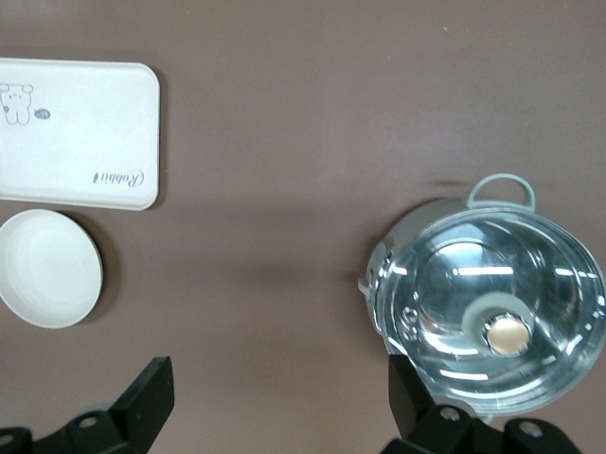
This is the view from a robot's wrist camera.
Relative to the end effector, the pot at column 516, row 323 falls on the right.
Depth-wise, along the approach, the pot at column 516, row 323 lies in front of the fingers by 18.3 centimeters.
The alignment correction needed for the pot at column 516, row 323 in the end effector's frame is 21.8 centimeters right and 5.5 centimeters down.
